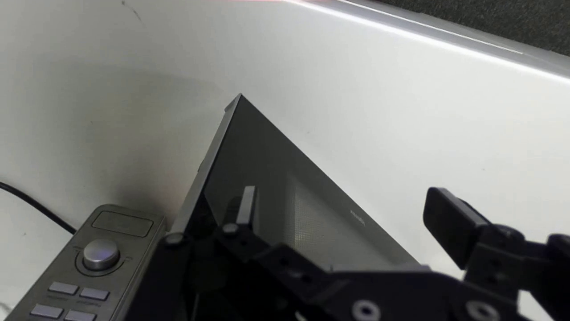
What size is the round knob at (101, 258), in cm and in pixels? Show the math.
True size ≈ 3.1 cm
Edge pixels: (101, 239), (101, 270)
Size in pixels = 270 - 239 = 31 px
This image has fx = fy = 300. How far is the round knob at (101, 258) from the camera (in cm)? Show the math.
Distance from the camera = focal length × true size / size in pixels = 300 × 3.1 / 31 = 30.0 cm
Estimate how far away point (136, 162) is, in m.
0.35
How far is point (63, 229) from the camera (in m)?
0.41
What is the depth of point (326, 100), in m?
0.30
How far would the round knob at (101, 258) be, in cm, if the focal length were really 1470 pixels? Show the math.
Distance from the camera = focal length × true size / size in pixels = 1470 × 3.1 / 31 = 147.0 cm
